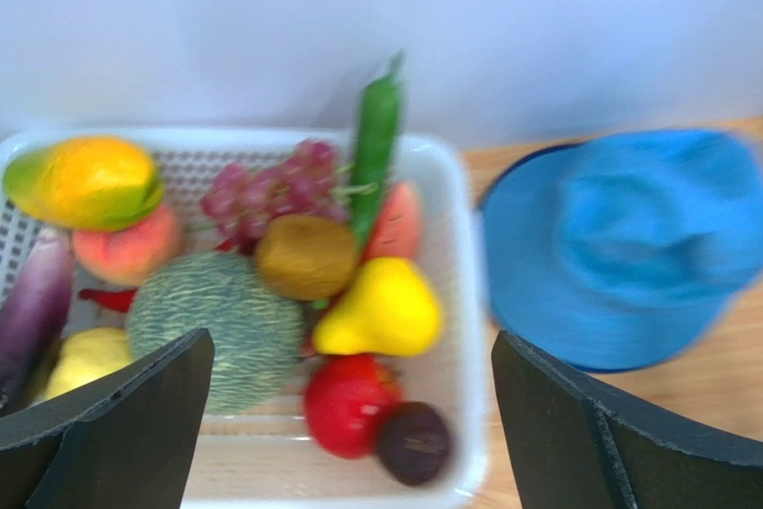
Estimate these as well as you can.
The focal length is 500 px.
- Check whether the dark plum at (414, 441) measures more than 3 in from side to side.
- No
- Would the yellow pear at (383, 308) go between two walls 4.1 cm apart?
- No
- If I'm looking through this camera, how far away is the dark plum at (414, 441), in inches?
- About 12.1 in
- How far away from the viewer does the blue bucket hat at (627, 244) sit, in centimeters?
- About 35.5 cm
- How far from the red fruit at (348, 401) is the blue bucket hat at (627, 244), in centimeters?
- About 22.6 cm
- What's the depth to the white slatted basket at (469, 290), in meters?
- About 0.348 m
